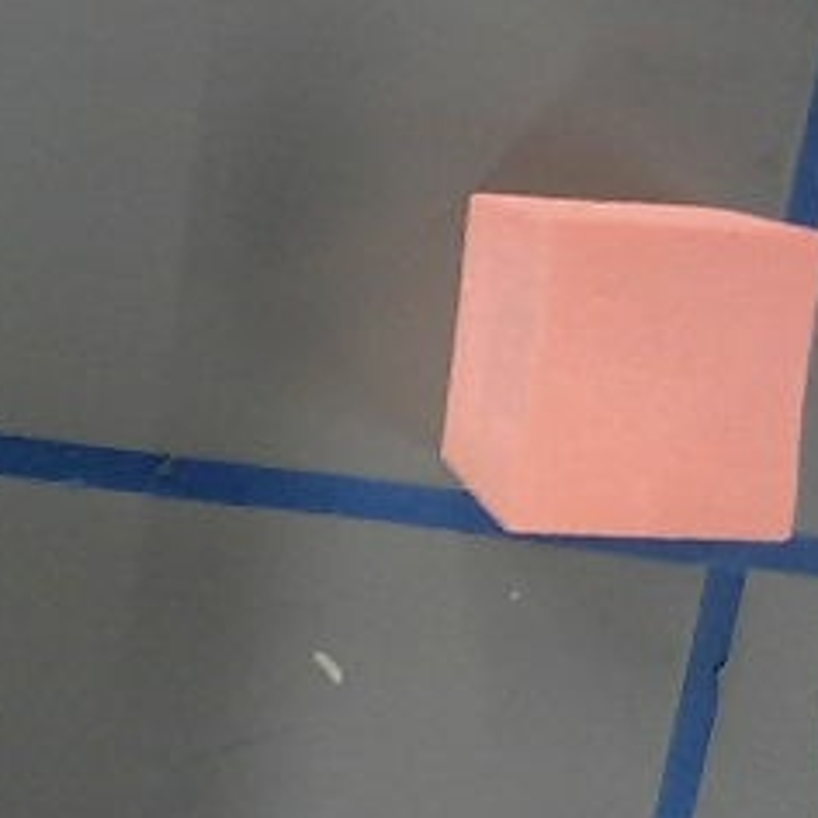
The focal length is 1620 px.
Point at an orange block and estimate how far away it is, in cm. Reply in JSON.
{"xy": [632, 344], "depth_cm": 31.9}
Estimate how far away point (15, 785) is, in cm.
38.2
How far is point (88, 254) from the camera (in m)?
0.37
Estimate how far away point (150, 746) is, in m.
0.39
